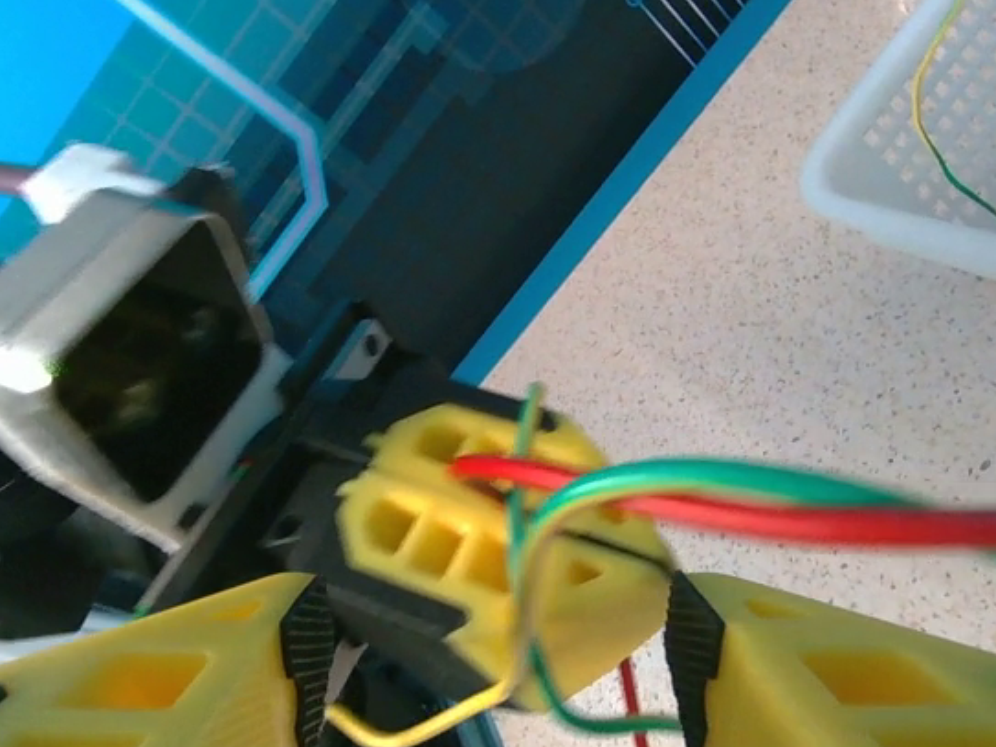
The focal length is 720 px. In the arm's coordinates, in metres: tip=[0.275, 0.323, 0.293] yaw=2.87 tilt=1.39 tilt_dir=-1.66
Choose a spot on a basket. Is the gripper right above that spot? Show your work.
Basket: pixel (995, 90)
Where the gripper would land: below the image
Gap right in the image ~ 0.142 m
Gap up in the image ~ 0.303 m
Image right, in the arm's axes = (cos(yaw), sin(yaw)) = (cos(2.87), sin(2.87)) = (-0.963, 0.268)
Image up, in the arm's axes = (-sin(yaw), cos(yaw)) = (-0.268, -0.963)
Move = gap right * image right + gap up * image up = 0.142 * (-0.963, 0.268) + 0.303 * (-0.268, -0.963) = (-0.218, -0.254) m
Goal = tip + move = (0.275, 0.323) + (-0.218, -0.254) = (0.057, 0.069) m
Length of the move = sqrt((-0.218)**2 + (-0.254)**2) = 0.335 m
Lined up (within 0.02 m)? 0.335 >= 0.02, so no
